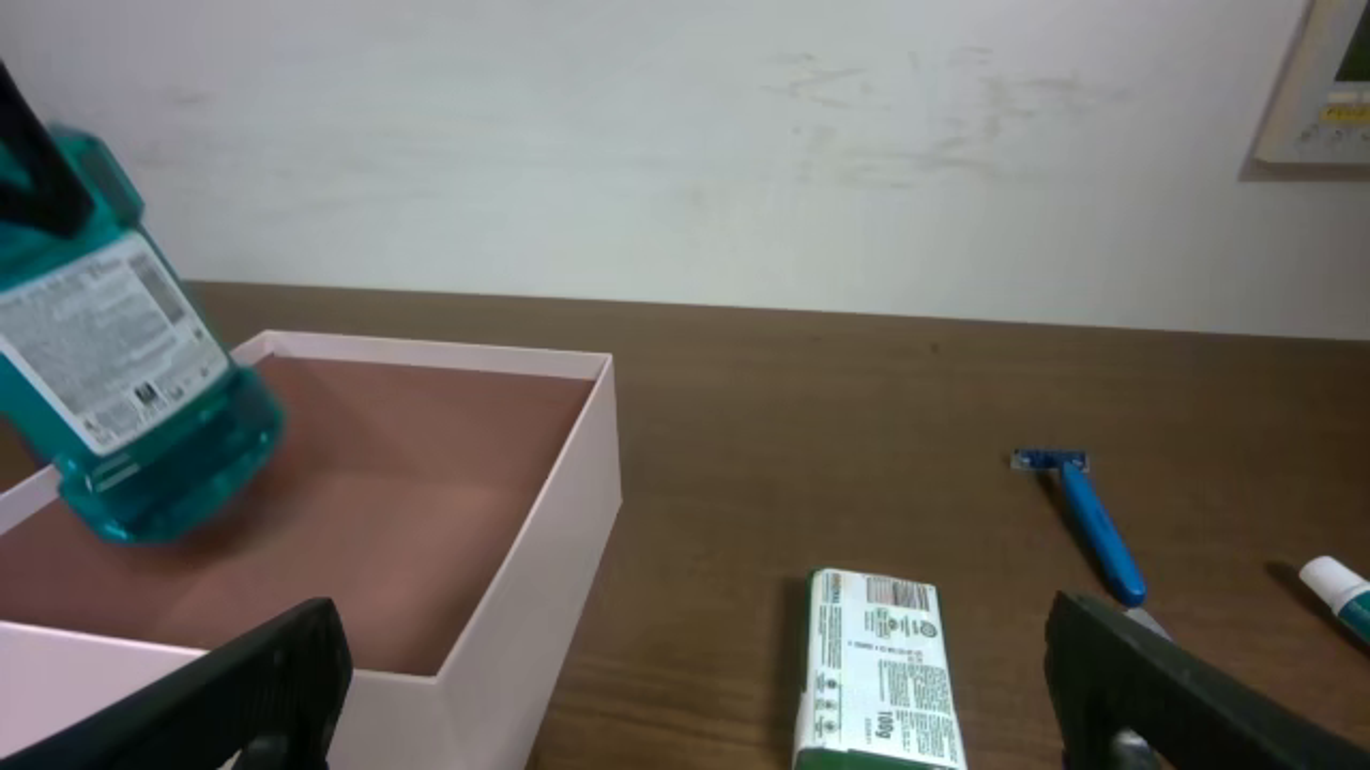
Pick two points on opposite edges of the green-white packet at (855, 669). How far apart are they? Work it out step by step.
Physical span ~ 5.3 cm
Edge pixels: (805, 669), (947, 669)
Span in pixels = 947 - 805 = 142 px
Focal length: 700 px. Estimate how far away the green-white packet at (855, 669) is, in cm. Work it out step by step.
Distance from the camera = focal length * physical span / span in pixels = 700 * 5.3 / 142 = 26.1 cm
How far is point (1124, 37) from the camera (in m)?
0.50
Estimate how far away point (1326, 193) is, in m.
0.53
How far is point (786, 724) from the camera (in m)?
0.27
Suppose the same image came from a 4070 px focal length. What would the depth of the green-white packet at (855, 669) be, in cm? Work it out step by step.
Distance from the camera = focal length * physical span / span in pixels = 4070 * 5.3 / 142 = 151.9 cm
